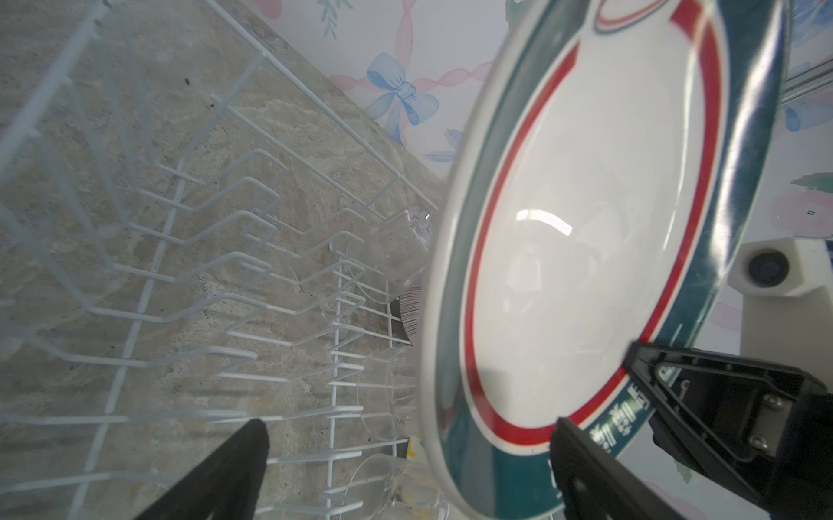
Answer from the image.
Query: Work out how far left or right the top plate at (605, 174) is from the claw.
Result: right 7.0 centimetres
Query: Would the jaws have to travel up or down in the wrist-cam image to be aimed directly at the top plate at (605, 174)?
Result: up
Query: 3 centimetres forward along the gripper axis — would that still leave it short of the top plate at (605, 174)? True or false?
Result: true
